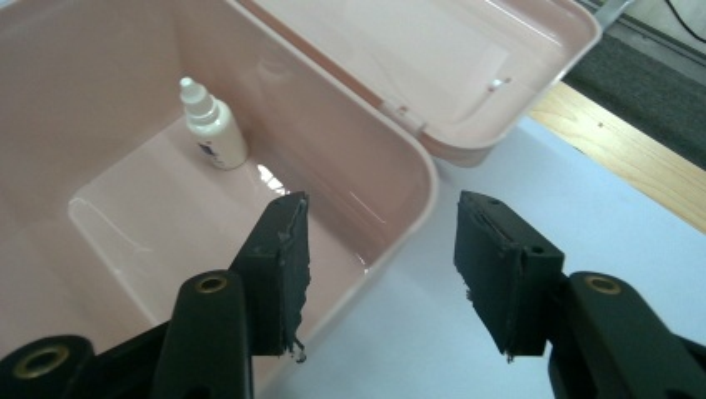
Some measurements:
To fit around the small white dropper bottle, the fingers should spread 1.1 in.
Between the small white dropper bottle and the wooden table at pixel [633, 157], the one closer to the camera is the small white dropper bottle.
